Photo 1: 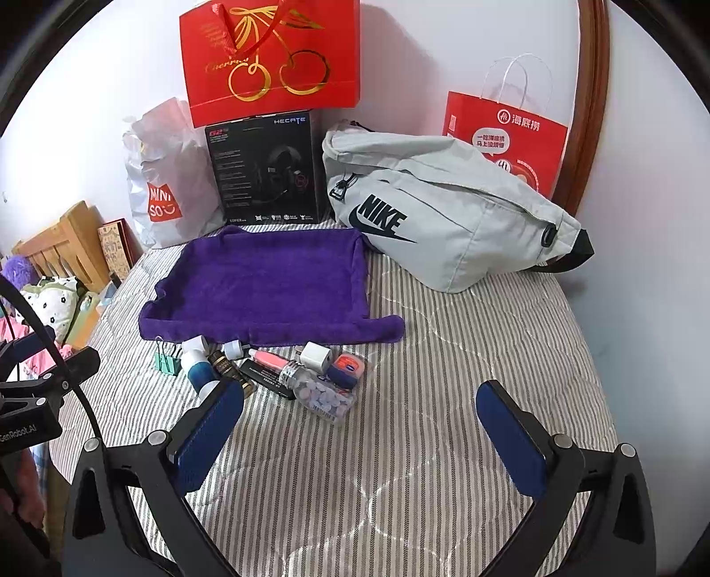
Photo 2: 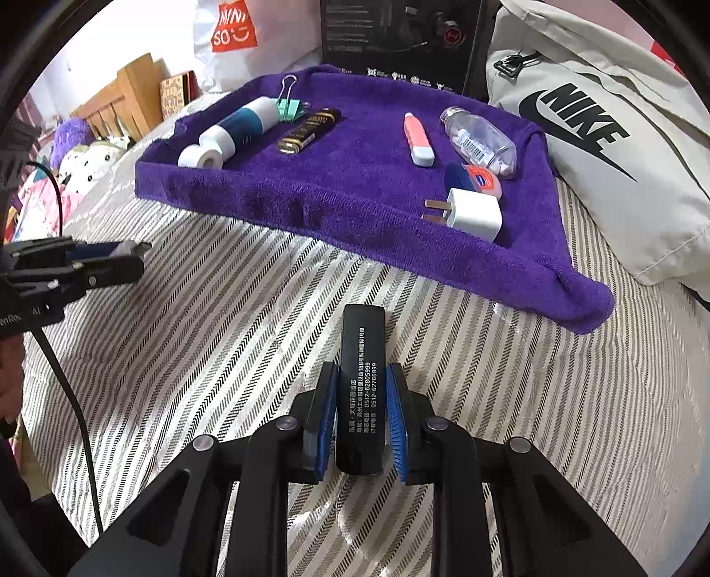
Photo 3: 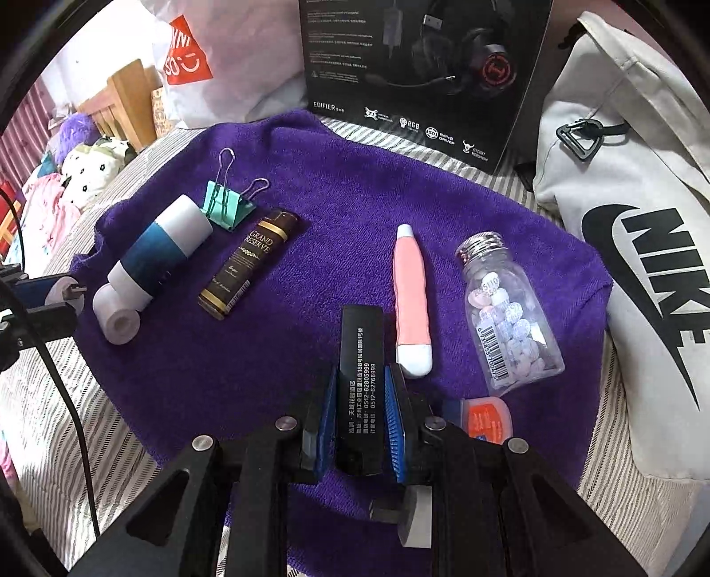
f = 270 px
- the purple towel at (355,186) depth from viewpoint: 171 millimeters
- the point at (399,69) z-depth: 161 millimeters
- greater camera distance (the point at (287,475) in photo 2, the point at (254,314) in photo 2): the point at (254,314) in photo 2
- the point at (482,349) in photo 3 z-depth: 118 millimeters
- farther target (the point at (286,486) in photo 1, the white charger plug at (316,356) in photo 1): the white charger plug at (316,356) in photo 1
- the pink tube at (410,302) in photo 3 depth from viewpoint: 130 millimeters
